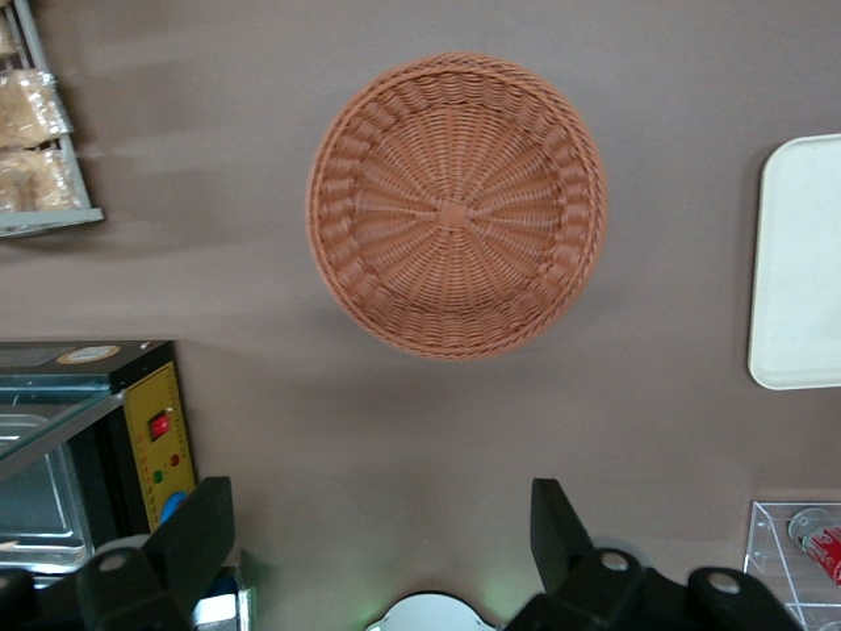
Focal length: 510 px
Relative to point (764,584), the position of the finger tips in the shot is higher.
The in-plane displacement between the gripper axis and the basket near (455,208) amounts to 47 millimetres right and 108 millimetres up.
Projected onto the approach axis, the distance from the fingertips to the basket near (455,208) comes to 399 millimetres.
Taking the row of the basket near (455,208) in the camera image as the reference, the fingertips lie below it.
